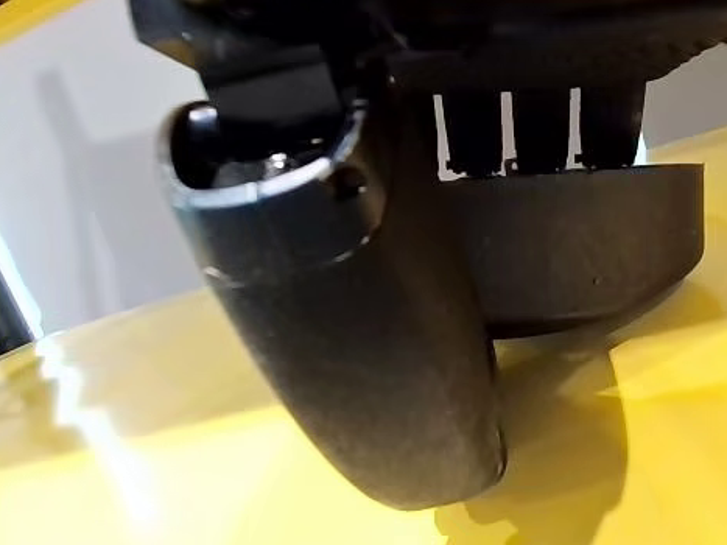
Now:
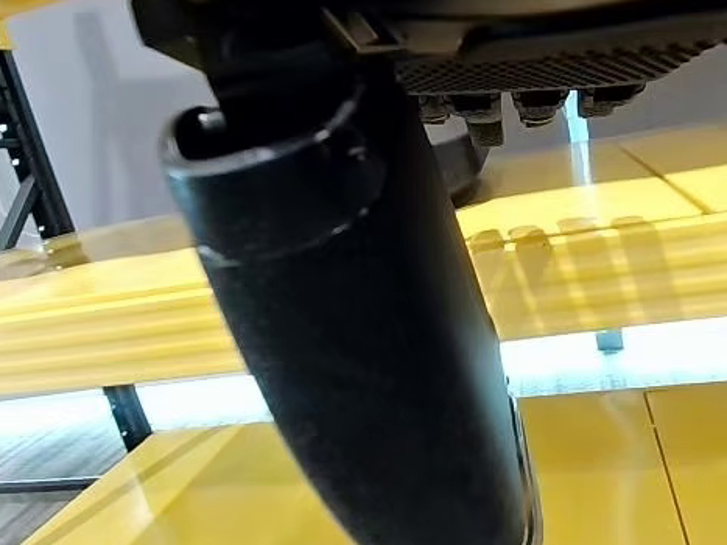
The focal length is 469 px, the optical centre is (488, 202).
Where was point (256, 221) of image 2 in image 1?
on the gripper
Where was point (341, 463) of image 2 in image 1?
on the gripper
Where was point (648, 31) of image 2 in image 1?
on the gripper
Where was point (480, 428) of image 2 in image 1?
on the gripper
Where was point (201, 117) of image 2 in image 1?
on the gripper
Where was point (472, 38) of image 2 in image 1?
on the gripper
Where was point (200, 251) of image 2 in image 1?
on the gripper
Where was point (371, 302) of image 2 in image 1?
on the gripper
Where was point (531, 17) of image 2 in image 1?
on the gripper
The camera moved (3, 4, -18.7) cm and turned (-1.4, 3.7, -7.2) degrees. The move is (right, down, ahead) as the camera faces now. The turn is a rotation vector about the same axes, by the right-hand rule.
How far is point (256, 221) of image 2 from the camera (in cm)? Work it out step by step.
In image 1: it moves with the camera, so can't triangulate
Depth ≈ 5.6 cm
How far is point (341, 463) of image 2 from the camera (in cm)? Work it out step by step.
In image 1: it moves with the camera, so can't triangulate
Depth ≈ 6.8 cm
